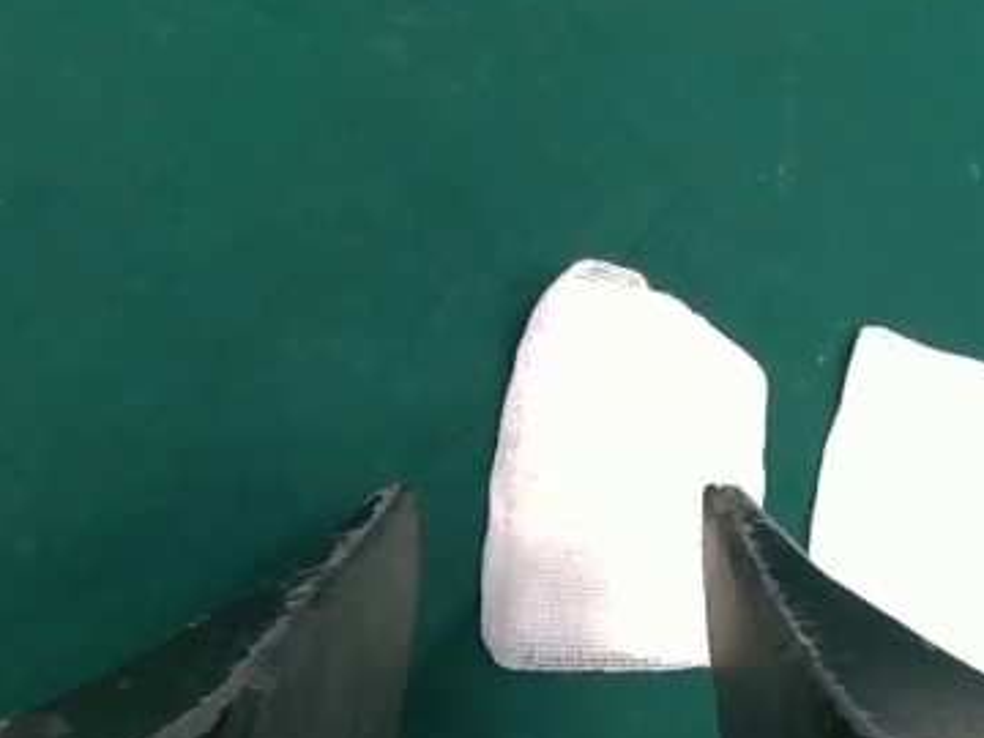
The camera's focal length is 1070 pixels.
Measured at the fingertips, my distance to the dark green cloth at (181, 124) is 8.3 centimetres.
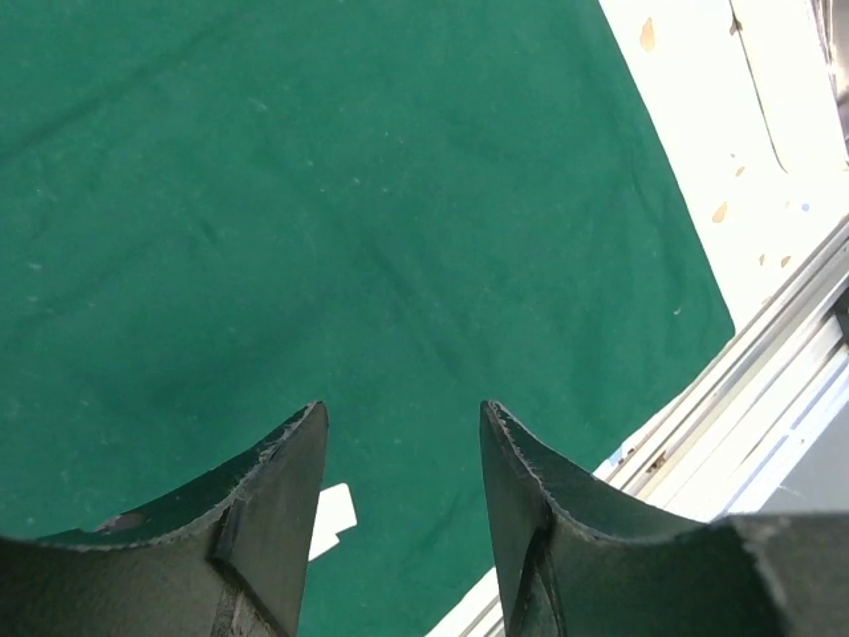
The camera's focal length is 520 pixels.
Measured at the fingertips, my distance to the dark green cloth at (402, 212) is 12.8 centimetres.
